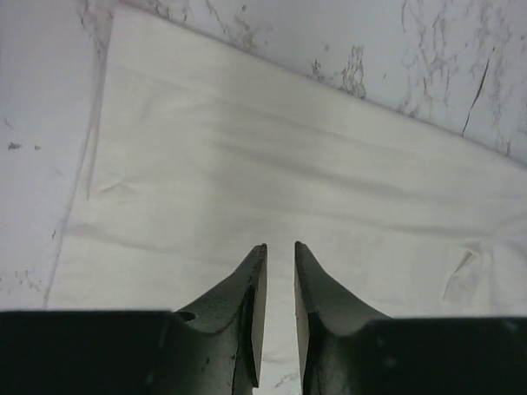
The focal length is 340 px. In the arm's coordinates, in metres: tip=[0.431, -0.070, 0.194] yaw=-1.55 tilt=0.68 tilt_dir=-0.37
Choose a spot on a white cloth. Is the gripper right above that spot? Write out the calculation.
White cloth: pixel (224, 154)
Where the gripper would land: (224, 182)
Offset right in the picture ≈ 0.002 m
Offset up in the picture ≈ 0.026 m
Picture right, in the arm's axes = (cos(yaw), sin(yaw)) = (cos(-1.55), sin(-1.55)) = (0.021, -1.000)
Picture up, in the arm's axes = (-sin(yaw), cos(yaw)) = (1.000, 0.021)
Move = offset right × picture right + offset up × picture up = 0.002 × (0.021, -1.000) + 0.026 × (1.000, 0.021) = (0.026, -0.001) m
New position = tip + move = (0.431, -0.070) + (0.026, -0.001) = (0.457, -0.071) m
Length of the move = √(0.026² + (-0.001)²) = 0.026 m
Lined up (within 0.02 m)? 0.026 ≥ 0.02, so no
